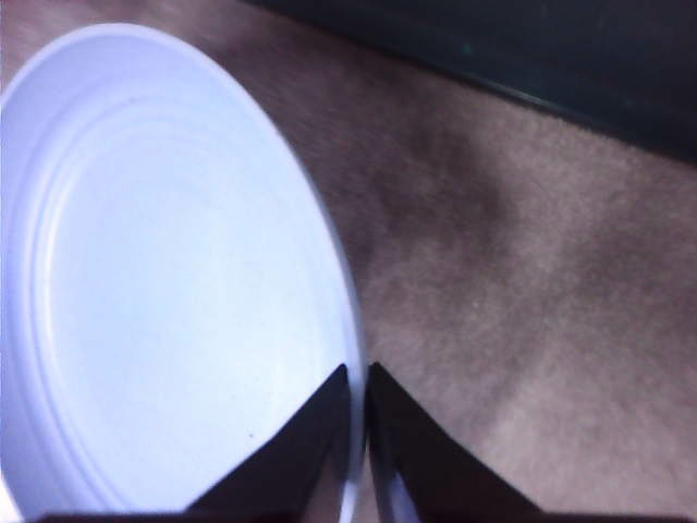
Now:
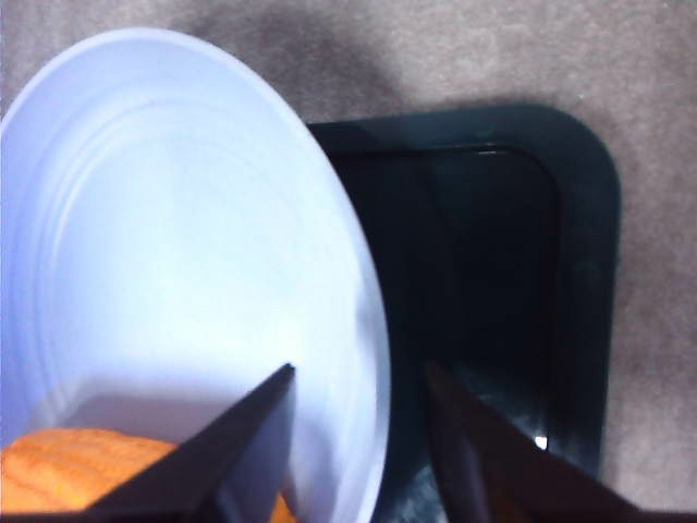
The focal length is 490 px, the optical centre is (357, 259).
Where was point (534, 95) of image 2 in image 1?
out of view
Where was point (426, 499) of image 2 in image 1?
out of view
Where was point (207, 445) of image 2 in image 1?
on the gripper
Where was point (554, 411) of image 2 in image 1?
out of view
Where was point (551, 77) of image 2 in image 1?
out of view
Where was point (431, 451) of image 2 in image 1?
on the gripper
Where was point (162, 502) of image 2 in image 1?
on the gripper
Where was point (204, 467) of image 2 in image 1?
on the gripper
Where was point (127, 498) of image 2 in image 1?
on the gripper
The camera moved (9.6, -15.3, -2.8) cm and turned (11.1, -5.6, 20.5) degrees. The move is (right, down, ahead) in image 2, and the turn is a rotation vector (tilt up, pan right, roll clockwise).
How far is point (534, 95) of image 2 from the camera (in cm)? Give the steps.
Same point in image 1: out of view, so can't triangulate
Estimated depth ≈ 12.6 cm
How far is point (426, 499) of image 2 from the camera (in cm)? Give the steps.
Same point in image 1: out of view, so can't triangulate
Estimated depth ≈ 14.0 cm
